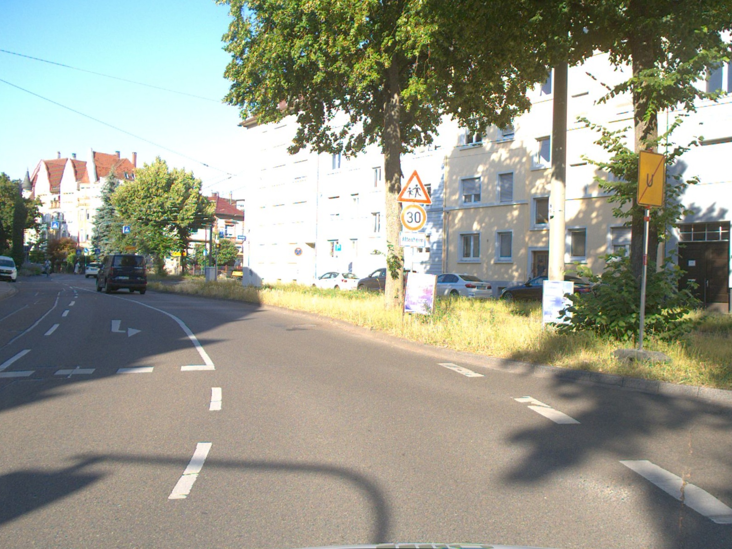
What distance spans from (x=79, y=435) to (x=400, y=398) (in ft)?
11.3

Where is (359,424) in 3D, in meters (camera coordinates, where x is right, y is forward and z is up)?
(-0.06, 7.12, -1.38)

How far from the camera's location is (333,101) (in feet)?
76.0

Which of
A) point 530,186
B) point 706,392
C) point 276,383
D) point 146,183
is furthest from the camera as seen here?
point 146,183

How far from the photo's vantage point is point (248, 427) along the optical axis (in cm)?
698

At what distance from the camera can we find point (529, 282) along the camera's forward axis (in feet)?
101

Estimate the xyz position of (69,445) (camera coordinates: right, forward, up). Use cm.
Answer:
(-249, 633, -137)

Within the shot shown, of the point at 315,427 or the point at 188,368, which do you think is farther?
the point at 188,368

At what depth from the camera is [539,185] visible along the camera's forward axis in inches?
1438

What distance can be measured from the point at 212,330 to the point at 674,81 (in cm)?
1113

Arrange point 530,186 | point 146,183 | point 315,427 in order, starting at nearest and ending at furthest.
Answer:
point 315,427 < point 530,186 < point 146,183

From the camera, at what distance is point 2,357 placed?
39.0 feet

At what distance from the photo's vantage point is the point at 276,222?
60.2m

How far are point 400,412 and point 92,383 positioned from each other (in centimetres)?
445

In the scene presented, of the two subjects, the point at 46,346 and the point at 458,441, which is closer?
the point at 458,441

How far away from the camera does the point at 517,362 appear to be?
11.1m

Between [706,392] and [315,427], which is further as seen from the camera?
[706,392]

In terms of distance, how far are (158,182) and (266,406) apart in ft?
240

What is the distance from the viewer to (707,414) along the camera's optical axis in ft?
24.9

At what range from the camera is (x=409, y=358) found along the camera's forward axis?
12.2m

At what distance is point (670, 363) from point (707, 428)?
3001 mm

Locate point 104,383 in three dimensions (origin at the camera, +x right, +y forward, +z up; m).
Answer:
(-3.41, 9.79, -1.35)

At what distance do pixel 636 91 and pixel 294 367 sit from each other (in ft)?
24.7
